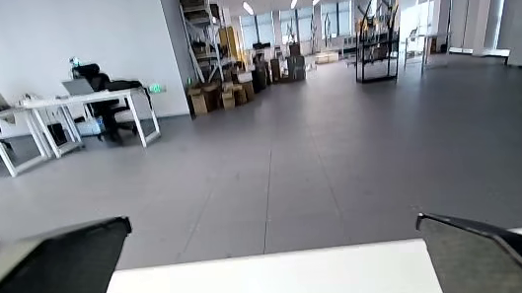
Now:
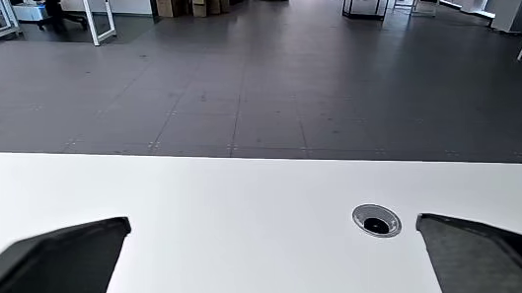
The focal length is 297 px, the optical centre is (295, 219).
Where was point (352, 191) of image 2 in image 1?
[378, 283]
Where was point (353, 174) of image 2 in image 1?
[378, 260]
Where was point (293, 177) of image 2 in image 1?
[316, 272]
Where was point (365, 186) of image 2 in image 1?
[392, 275]
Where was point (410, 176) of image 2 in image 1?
hidden
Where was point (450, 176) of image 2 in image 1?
hidden
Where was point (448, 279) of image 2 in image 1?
on the gripper
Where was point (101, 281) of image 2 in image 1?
on the gripper
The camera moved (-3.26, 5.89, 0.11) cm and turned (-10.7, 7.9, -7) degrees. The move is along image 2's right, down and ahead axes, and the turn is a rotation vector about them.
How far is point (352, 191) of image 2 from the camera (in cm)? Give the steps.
Match in image 1: (378, 283)
Lens distortion: small
Corrected for the turn = (378, 283) rotated by (10.7, -7.9, 7) degrees = (329, 232)
Shift in y = 232 - 191 = 41 px
Pixels from centre = 232 - 219 = 13 px
Depth = (focal length * move down - pixels from centre * move ahead) / shift = (297 * 5.89 - 13 * 0.11) / 41 = (1749.33 - 1.43) / 41 = 1747.9 / 41 = 42.6 cm
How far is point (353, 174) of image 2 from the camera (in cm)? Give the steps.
Match in image 1: (378, 260)
Lens distortion: small
Corrected for the turn = (378, 260) rotated by (10.7, -7.9, 7) degrees = (333, 211)
Shift in y = 211 - 174 = 37 px
Pixels from centre = 211 - 219 = -8 px
Depth = (focal length * move down - pixels from centre * move ahead) / shift = (297 * 5.89 - (-8) * 0.11) / 37 = (1749.33 - (-0.88)) / 37 = 1750.21 / 37 = 47.3 cm
